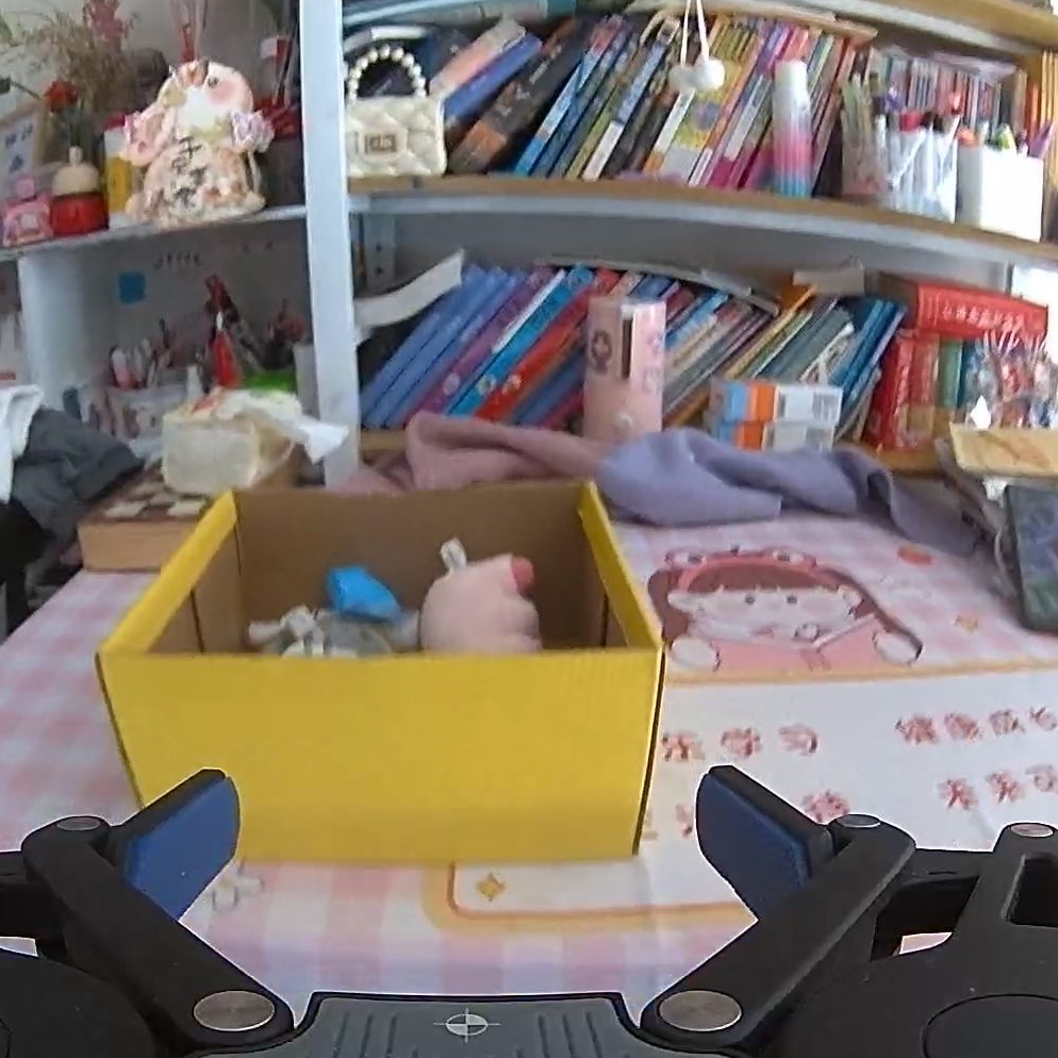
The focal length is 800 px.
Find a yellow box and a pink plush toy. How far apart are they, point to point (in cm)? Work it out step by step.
Yellow box: pixel (399, 757), depth ≈ 33.4 cm
Pink plush toy: pixel (476, 608), depth ≈ 46.2 cm
Offset across the image ≈ 6.9 cm
Depth offset = 46.2 - 33.4 = 12.8 cm
Distance = √(offset across the image² + depth offset²) = √(6.9² + 12.8²) = 14.5 cm
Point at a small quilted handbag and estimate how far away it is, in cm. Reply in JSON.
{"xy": [393, 137], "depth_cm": 71.5}
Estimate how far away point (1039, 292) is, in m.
0.89
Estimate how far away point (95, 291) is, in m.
1.00
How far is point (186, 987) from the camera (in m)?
0.06
